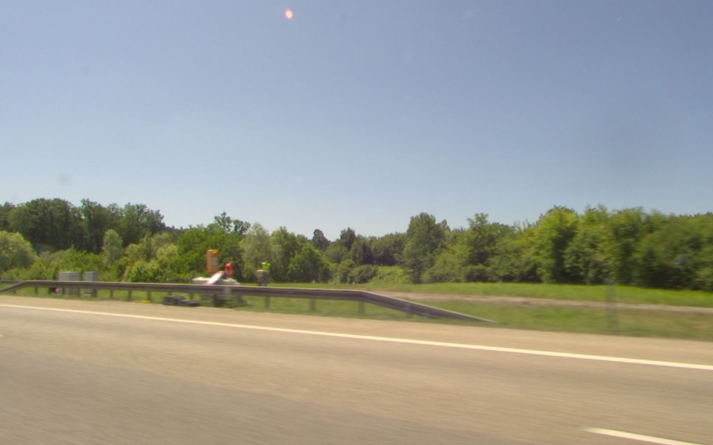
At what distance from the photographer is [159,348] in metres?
9.30

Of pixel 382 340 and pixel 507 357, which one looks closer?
pixel 507 357

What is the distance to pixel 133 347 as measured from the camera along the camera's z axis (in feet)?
30.9

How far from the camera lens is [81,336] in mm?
10992

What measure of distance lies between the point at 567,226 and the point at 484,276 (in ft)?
27.6

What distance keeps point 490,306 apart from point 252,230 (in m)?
62.6

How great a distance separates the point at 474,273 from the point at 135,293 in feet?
94.1

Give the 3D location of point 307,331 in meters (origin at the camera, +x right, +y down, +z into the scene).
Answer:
(-1.07, 2.33, 11.72)

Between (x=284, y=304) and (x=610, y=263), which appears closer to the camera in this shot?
(x=284, y=304)

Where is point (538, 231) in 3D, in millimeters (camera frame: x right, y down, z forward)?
(14179, 624, 40247)

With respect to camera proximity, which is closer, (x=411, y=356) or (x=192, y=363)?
(x=192, y=363)

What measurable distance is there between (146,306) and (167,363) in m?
11.3

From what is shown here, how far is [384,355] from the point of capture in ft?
28.0

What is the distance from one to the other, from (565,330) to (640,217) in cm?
2657

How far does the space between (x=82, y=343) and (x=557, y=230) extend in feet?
110

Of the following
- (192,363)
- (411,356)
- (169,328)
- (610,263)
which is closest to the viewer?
(192,363)

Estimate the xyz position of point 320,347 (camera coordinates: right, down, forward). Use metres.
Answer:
(-0.65, 2.15, 9.42)

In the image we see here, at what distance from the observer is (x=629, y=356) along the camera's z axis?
8277 millimetres

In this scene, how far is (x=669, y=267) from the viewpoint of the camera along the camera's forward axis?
91.0 feet

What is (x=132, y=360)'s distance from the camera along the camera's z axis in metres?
8.20

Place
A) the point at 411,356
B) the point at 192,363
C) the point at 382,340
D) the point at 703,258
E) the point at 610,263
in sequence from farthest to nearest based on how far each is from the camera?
the point at 610,263 > the point at 703,258 > the point at 382,340 > the point at 411,356 > the point at 192,363

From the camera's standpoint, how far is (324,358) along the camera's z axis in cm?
832

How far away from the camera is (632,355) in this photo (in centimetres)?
837
